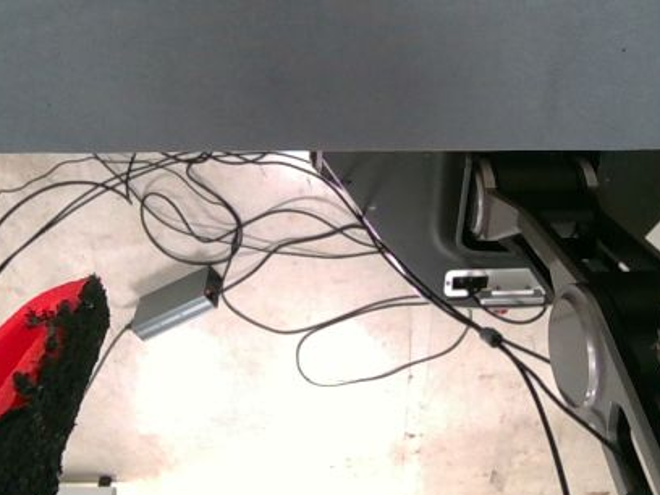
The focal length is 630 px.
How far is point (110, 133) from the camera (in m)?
0.25
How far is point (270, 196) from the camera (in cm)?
137.7
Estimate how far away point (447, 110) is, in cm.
24.5
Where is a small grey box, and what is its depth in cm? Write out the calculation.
Location: (175, 304)
Edges: (130, 325), (222, 281)
Size in the image = sqrt((222 - 130)^2 + (325 - 281)^2) = 102 px
True size: about 24.2 cm
Depth = focal length * true size / size in the image = 630 * 24.2 / 102 = 149.5 cm
